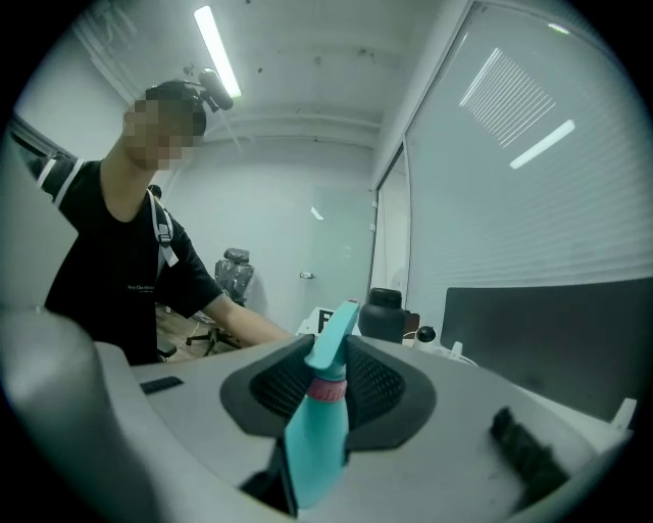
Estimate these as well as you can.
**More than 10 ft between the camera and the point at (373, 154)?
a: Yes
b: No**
b

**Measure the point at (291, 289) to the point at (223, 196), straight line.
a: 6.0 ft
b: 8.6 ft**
a

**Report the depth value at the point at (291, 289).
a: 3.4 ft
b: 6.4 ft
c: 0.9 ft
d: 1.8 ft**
b

